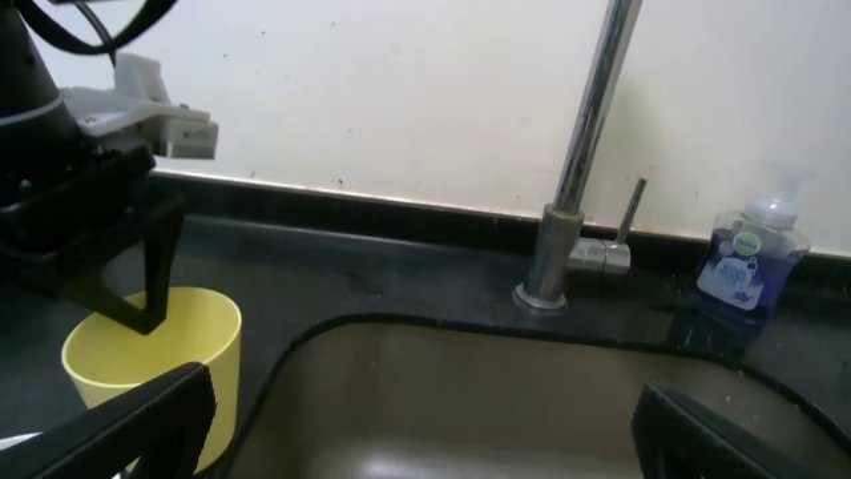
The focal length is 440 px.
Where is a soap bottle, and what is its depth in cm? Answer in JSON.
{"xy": [758, 248], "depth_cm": 42.0}
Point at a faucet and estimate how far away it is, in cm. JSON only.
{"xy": [539, 292], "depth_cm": 42.2}
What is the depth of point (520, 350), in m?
0.398
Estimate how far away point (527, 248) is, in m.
0.507
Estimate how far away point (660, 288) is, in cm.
48.4
